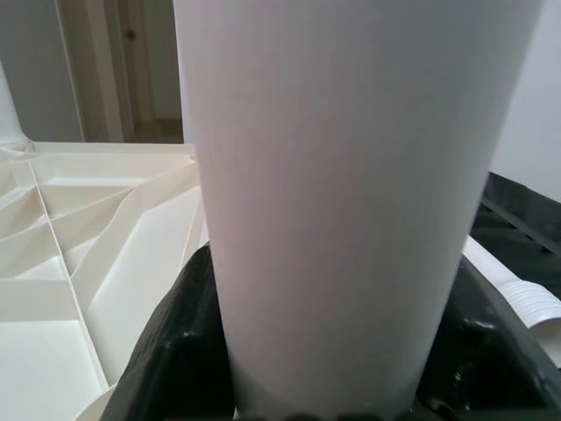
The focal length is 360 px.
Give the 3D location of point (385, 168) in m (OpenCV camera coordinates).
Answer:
(0.014, -0.005, 0.047)

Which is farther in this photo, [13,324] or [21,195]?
[21,195]

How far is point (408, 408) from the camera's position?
6.1cm

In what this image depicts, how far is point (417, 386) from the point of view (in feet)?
0.201

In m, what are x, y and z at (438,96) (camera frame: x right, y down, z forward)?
(0.020, -0.014, 0.044)

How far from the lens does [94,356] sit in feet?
0.611

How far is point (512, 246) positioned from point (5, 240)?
50.2cm

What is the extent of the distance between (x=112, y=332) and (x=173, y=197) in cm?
20.5

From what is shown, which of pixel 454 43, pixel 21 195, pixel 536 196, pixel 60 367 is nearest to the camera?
pixel 454 43

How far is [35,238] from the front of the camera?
0.283 metres

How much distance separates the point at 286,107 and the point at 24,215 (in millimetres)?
368

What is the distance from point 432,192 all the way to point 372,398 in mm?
34

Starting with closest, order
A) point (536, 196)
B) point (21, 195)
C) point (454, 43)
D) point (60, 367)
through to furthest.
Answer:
point (454, 43) → point (60, 367) → point (21, 195) → point (536, 196)

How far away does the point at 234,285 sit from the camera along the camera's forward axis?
53mm

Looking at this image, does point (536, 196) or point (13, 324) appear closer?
point (13, 324)

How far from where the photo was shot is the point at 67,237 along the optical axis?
297 mm

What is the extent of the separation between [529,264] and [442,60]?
16.21 inches

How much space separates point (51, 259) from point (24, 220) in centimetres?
7.4

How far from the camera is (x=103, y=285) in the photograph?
0.240 m

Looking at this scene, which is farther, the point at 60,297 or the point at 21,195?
the point at 21,195

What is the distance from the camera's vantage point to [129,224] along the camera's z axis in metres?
0.326

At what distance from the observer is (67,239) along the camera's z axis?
295 millimetres

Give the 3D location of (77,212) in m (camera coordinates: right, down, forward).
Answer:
(-0.188, 0.003, 0.322)
